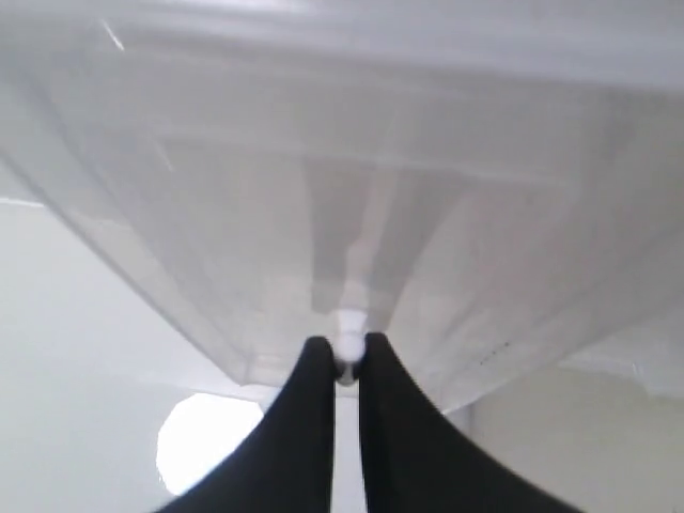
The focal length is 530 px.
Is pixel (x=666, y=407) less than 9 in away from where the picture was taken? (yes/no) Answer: no
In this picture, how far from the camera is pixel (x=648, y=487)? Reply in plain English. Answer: The depth of pixel (x=648, y=487) is 308 mm.
